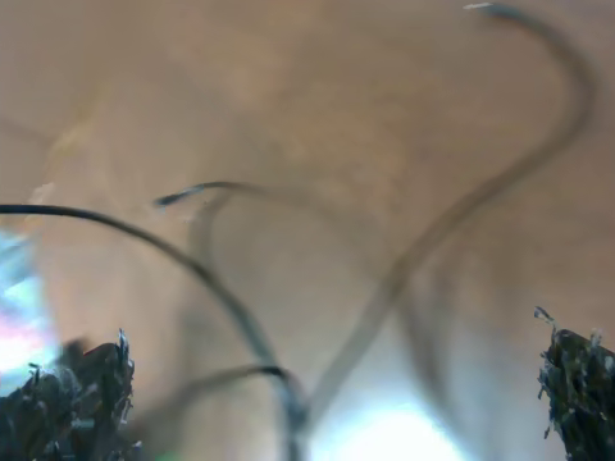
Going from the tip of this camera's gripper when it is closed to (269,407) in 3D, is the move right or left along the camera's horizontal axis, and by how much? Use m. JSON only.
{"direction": "left", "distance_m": 0.037}

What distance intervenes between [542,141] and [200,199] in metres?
0.36

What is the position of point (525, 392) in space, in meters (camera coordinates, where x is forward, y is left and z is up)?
(0.257, -0.139, -0.103)

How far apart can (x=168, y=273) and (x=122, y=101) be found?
0.34m

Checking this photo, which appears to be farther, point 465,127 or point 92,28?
point 92,28

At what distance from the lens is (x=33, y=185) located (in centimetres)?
78.8

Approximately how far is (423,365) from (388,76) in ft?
0.83

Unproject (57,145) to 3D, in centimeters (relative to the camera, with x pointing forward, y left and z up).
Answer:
(77.3, 45.6, 15.6)

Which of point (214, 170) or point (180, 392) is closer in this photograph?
point (180, 392)

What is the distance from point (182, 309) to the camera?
0.47 metres

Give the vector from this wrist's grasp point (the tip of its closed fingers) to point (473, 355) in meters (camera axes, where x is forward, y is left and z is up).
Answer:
(0.186, -0.110, -0.052)

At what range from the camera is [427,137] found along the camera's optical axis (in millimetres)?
340

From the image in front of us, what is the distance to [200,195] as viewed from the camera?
19.74 inches

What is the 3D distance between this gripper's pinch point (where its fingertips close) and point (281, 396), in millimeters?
296

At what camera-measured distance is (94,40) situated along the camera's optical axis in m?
0.71

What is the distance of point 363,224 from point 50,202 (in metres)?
0.64

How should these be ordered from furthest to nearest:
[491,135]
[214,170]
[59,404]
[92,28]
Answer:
[92,28], [214,170], [491,135], [59,404]

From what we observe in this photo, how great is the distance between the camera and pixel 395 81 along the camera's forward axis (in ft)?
1.22

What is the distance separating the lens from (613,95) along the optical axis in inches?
10.42

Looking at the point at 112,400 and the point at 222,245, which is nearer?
the point at 112,400

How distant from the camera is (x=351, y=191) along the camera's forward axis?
373mm

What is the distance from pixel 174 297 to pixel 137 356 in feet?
0.29

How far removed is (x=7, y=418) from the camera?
65 millimetres

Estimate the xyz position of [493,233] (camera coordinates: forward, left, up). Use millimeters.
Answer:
(291, -133, -2)

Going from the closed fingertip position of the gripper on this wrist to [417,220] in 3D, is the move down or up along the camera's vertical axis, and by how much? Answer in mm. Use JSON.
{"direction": "up", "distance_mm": 42}

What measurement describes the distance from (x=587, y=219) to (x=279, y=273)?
0.26 metres

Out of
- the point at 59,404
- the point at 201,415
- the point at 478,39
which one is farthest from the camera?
the point at 201,415
